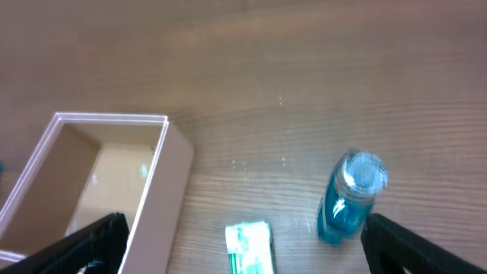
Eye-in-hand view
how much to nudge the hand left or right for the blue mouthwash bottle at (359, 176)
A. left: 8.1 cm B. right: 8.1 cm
B. right: 8.1 cm
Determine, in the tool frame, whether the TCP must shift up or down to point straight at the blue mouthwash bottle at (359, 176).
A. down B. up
A. down
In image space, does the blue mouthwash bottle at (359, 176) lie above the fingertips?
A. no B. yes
B. yes
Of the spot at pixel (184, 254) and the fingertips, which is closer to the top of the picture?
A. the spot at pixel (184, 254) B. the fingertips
B. the fingertips
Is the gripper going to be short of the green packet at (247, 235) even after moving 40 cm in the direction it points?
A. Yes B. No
B. No
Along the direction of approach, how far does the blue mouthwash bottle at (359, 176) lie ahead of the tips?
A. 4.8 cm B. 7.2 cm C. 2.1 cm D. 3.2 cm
B. 7.2 cm
